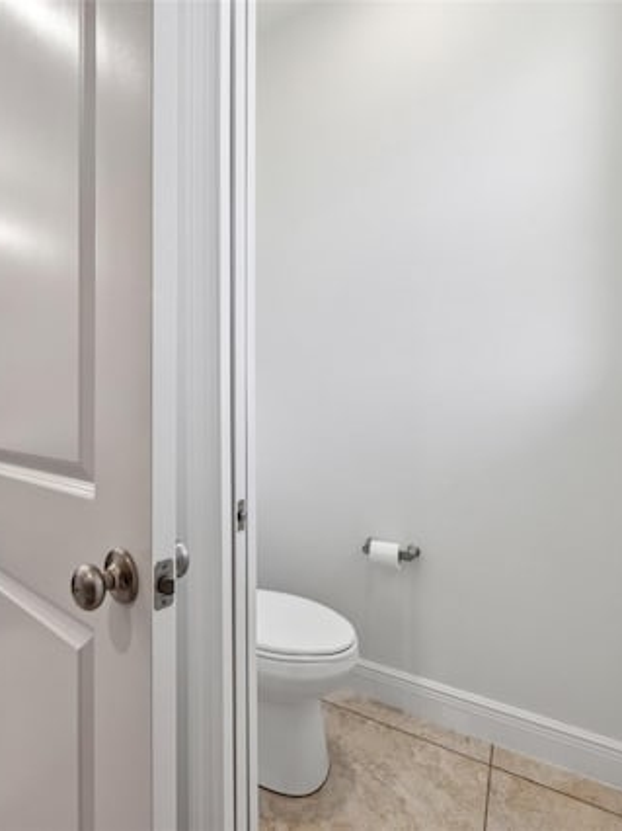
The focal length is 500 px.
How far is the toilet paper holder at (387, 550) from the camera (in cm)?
164.0
